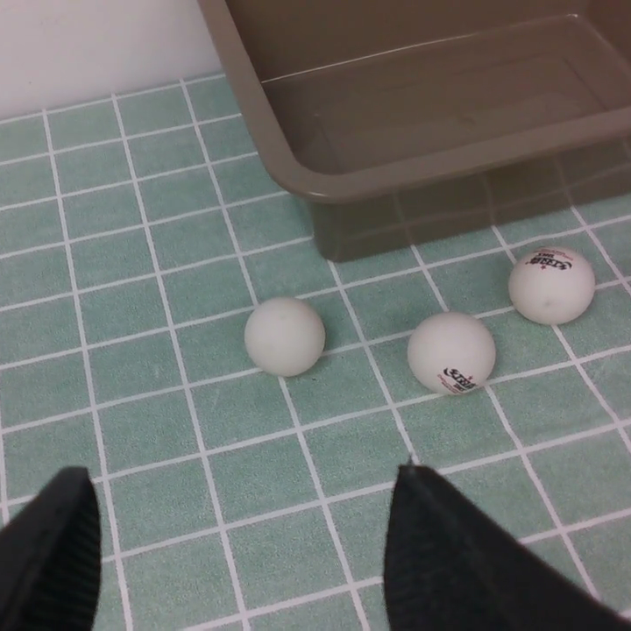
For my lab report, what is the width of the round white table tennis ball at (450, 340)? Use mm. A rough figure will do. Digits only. 40
